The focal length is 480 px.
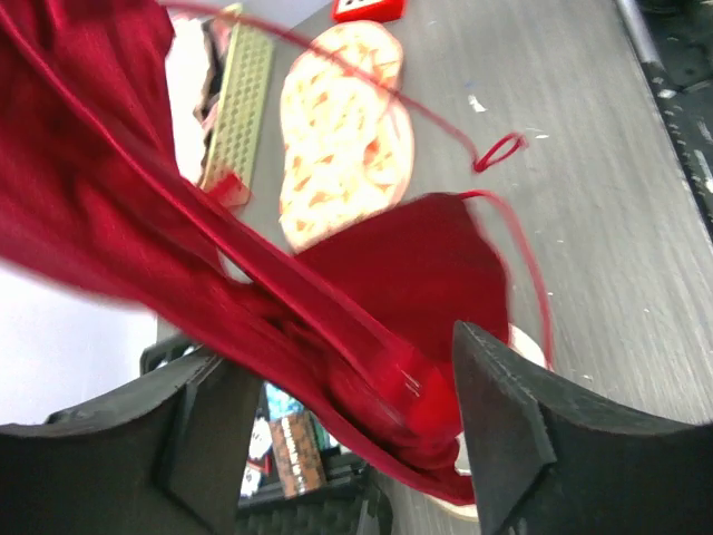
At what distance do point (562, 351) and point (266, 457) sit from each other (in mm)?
308

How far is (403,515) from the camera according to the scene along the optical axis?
0.46 m

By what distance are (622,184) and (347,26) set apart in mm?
412

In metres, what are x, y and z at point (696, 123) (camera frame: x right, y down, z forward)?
(0.288, -0.122, 0.399)

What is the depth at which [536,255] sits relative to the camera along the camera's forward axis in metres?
0.45

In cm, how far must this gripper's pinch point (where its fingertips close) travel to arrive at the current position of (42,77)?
10.9

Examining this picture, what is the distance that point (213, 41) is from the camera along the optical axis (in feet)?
2.29

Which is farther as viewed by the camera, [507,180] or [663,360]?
[507,180]

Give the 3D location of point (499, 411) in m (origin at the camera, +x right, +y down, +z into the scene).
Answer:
(0.027, 0.028, 0.091)

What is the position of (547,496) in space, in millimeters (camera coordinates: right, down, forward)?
(28, 33, 68)

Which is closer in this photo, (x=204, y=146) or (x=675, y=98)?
(x=675, y=98)

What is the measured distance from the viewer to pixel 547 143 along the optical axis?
470 mm

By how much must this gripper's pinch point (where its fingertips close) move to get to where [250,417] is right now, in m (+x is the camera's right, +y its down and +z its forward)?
(-0.027, 0.020, -0.026)

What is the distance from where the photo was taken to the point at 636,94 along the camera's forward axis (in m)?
0.43

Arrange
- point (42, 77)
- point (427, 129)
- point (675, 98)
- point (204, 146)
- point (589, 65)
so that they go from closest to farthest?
point (42, 77)
point (675, 98)
point (589, 65)
point (427, 129)
point (204, 146)

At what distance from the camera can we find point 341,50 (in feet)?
2.06

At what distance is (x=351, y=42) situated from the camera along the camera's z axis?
622 millimetres

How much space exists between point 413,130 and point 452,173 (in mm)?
82

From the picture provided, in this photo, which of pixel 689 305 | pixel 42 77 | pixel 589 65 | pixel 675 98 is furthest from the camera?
pixel 589 65

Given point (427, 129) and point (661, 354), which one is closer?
point (661, 354)

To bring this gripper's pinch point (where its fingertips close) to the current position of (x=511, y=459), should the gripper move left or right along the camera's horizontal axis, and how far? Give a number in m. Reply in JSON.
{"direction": "right", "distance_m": 0.027}

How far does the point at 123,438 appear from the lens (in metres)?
0.06

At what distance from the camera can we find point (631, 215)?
1.346ft

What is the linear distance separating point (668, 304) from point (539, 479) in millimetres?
381

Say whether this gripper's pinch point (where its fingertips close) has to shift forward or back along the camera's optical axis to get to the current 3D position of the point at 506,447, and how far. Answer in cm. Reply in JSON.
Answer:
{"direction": "back", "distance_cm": 6.4}

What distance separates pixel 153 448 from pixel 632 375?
40.6 cm

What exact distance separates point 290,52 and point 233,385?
2.377 ft
